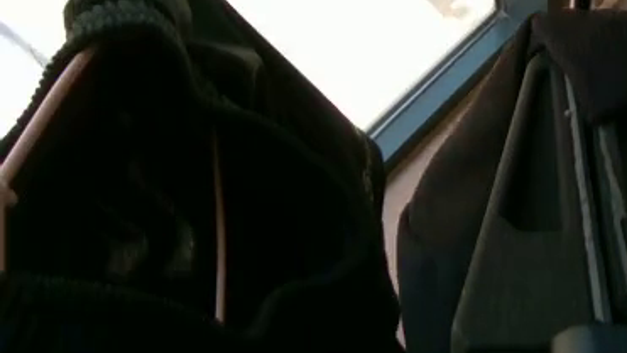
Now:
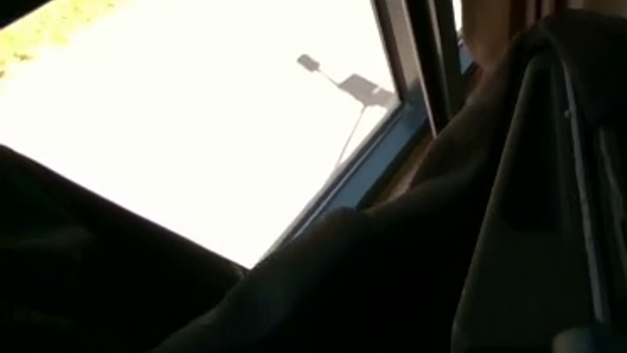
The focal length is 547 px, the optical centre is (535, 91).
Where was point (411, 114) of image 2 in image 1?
[505, 20]
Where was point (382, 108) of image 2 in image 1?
[477, 15]
